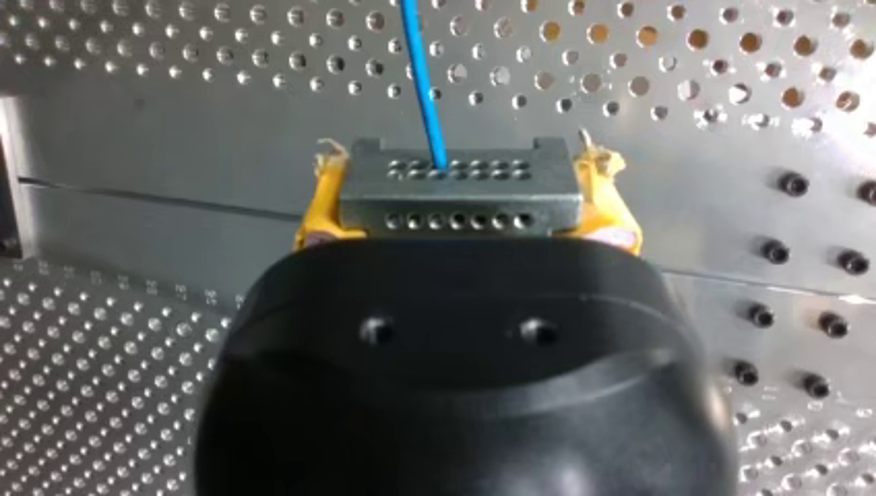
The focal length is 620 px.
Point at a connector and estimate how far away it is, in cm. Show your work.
Pixel: (455, 180)
Opposite edges: (341, 187), (577, 187)
Apparent size = 577 - 341 = 236 px
Real size ~ 4.7 cm
Distance = focal length * real size / apparent size = 620 * 4.7 / 236 = 12.3 cm
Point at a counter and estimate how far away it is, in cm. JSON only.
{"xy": [672, 125], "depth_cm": 26.8}
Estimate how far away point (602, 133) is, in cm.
27.6
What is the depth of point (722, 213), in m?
0.27
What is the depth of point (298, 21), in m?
0.30
